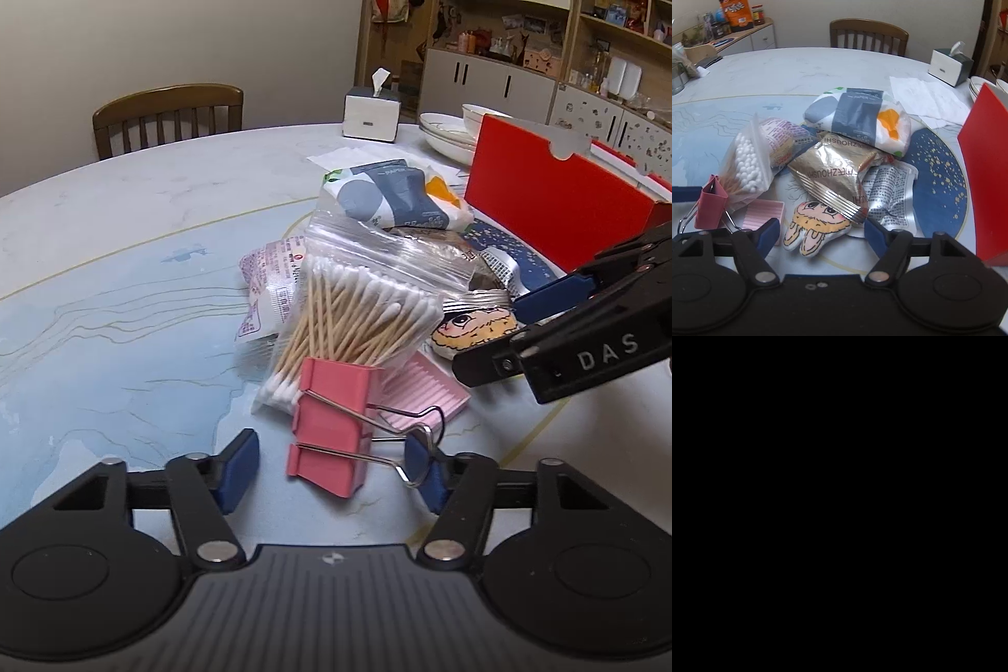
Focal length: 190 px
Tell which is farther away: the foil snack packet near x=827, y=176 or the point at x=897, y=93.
The point at x=897, y=93.
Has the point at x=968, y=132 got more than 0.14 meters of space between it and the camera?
Yes.
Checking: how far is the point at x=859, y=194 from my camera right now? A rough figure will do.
Approximately 0.16 meters.
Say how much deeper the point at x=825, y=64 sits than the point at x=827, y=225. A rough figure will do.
Approximately 0.27 meters.
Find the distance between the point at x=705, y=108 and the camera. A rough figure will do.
Approximately 0.30 meters.
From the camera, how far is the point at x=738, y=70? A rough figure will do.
Approximately 0.41 meters.
